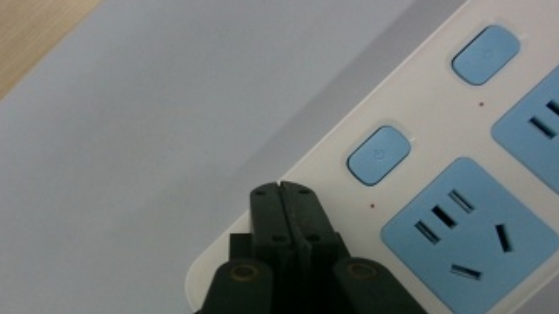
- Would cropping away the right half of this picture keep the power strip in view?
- no
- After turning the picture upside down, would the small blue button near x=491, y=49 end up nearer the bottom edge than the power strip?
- yes
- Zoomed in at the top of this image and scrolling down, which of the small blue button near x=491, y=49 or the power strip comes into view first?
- the small blue button
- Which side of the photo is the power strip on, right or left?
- right
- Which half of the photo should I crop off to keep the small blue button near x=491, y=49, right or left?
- left
